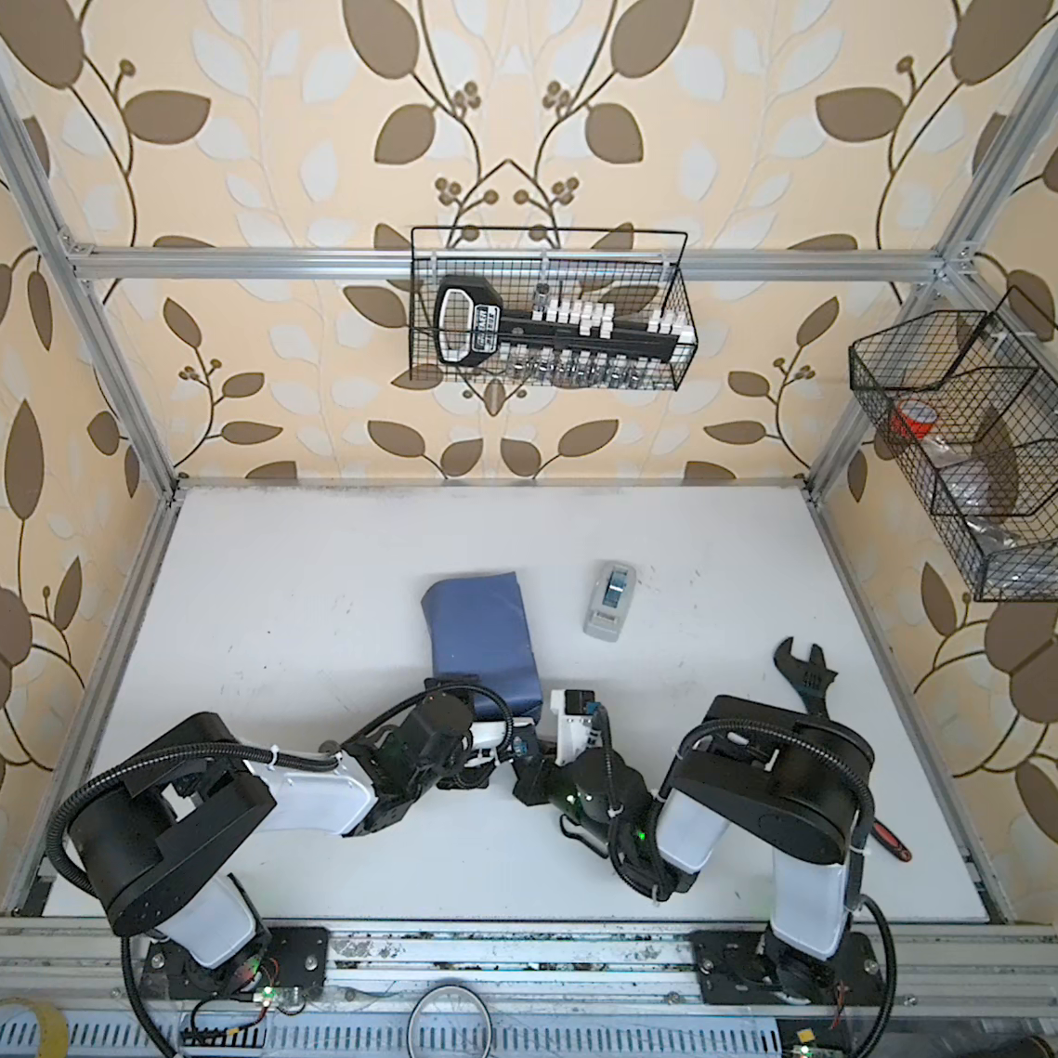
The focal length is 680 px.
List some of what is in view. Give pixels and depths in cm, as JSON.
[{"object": "grey cable loop", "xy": [486, 1056], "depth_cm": 70.2}, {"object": "black socket set holder", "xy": [473, 328], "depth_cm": 85.9}, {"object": "black adjustable wrench", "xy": [810, 679], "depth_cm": 96.7}, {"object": "yellow tape roll", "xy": [53, 1052], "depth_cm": 71.4}]
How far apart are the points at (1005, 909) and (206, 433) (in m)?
1.32
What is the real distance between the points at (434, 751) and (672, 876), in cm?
27.3
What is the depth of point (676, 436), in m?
1.18
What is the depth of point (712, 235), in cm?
91.7
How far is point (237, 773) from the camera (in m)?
0.51
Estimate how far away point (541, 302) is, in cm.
81.7
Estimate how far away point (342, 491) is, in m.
1.22
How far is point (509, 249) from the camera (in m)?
0.92
